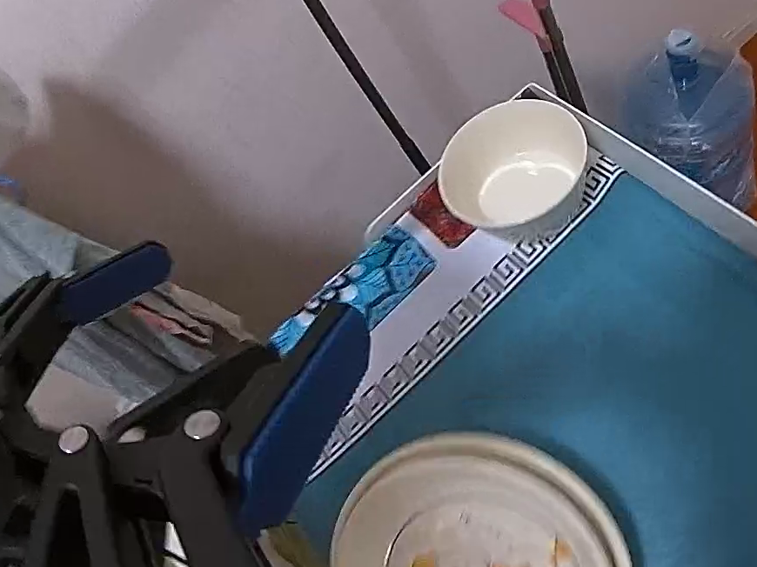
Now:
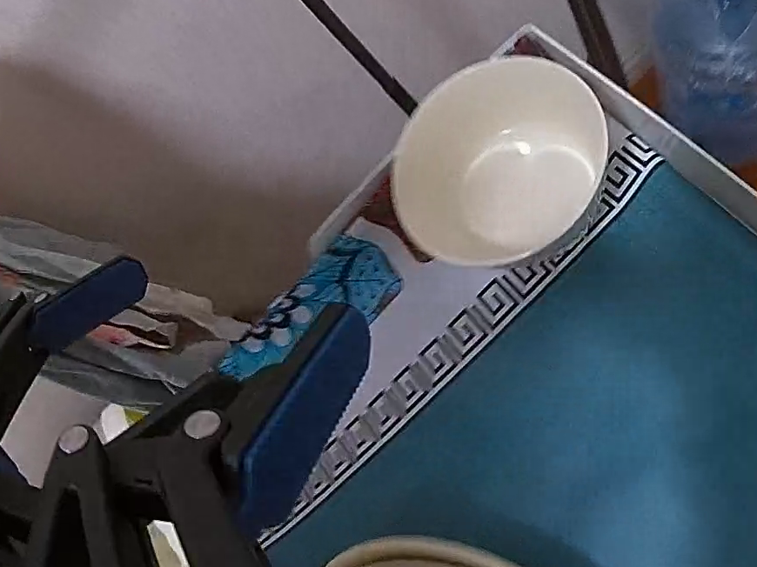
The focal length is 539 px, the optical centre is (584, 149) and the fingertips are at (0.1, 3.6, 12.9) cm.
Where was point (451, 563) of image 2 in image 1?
[474, 453]
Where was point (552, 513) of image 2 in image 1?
[553, 421]
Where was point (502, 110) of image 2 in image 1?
[516, 137]
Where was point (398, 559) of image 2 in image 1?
[428, 456]
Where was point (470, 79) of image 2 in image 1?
[493, 113]
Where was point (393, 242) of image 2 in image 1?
[428, 235]
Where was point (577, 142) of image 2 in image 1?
[569, 162]
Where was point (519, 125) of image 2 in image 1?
[528, 149]
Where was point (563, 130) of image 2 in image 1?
[558, 152]
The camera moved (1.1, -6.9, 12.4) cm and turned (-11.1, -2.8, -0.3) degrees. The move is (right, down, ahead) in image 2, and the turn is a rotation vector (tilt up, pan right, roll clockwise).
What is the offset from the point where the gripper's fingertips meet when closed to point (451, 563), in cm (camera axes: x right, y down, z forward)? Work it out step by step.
In image 1: (474, 453)
Lens distortion: too large to triangulate
Estimated depth ≈ 18.9 cm
Right of the camera ≈ -6.2 cm
Down from the camera ≈ 19.2 cm
Offset = (right, down, depth) − fingertips = (-6.2, 19.2, 18.9) − (0.1, 3.6, 12.9) = (-6.3, 15.6, 6.0) cm
Would closing now pinch that exact spot? no
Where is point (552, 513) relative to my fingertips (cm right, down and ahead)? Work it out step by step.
In image 1: (553, 421)
Lens distortion: too large to triangulate
Estimated depth ≈ 22.2 cm
Right of the camera ≈ -1.6 cm
Down from the camera ≈ 18.1 cm
Offset = (right, down, depth) − fingertips = (-1.6, 18.1, 22.2) − (0.1, 3.6, 12.9) = (-1.7, 14.5, 9.3) cm
Would closing now pinch that exact spot? no
